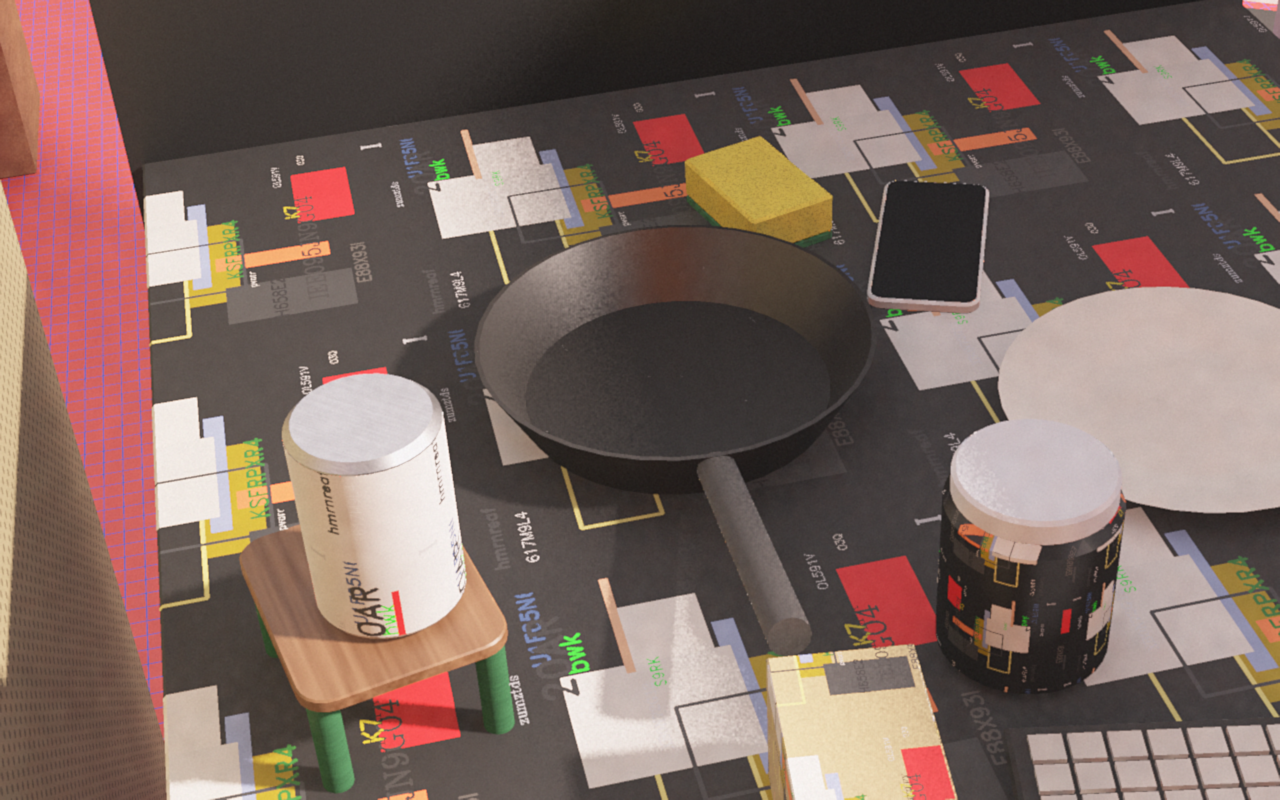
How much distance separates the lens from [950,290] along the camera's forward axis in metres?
1.249

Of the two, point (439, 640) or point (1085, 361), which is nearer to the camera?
point (439, 640)

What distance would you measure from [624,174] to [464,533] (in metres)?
0.393

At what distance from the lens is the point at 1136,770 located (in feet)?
3.001

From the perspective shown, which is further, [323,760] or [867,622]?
[867,622]

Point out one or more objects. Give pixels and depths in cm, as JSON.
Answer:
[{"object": "sponge", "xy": [759, 193], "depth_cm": 130.5}, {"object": "can", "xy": [376, 504], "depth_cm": 88.3}]

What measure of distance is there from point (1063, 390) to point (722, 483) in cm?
24.5

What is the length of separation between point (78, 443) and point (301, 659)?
5.618ft

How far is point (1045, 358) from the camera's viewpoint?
3.873ft

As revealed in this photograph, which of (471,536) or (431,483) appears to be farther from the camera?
(471,536)

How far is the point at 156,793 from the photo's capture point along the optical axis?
169.7 centimetres

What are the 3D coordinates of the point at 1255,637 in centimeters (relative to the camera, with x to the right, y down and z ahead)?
(31.6, 12.2, 100.3)

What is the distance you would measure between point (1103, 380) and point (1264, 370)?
0.316ft

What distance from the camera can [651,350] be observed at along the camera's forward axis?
1222 millimetres

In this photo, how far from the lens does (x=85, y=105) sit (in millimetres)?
3279

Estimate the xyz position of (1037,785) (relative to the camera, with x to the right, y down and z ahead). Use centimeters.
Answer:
(18.6, 18.0, 91.4)

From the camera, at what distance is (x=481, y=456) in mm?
1153

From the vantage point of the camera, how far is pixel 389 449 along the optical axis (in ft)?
2.880
